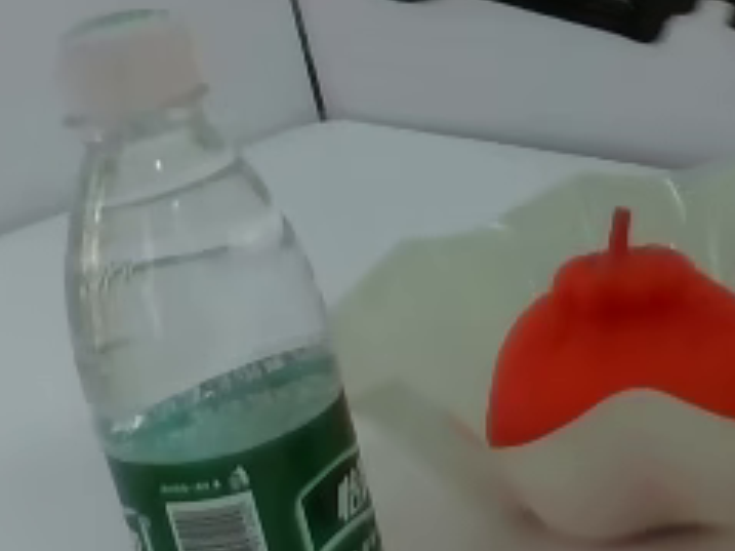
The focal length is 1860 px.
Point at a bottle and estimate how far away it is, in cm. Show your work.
Location: (192, 293)
Edges: (91, 408), (330, 349)
Size in the image = √((330 − 91)² + (408 − 349)²) = 246 px
Actual size ≈ 5.7 cm
Depth = focal length × actual size / size in the image = 1860 × 5.7 / 246 = 43.1 cm
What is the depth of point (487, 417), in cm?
53.4
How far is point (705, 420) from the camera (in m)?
0.46
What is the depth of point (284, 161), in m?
0.99
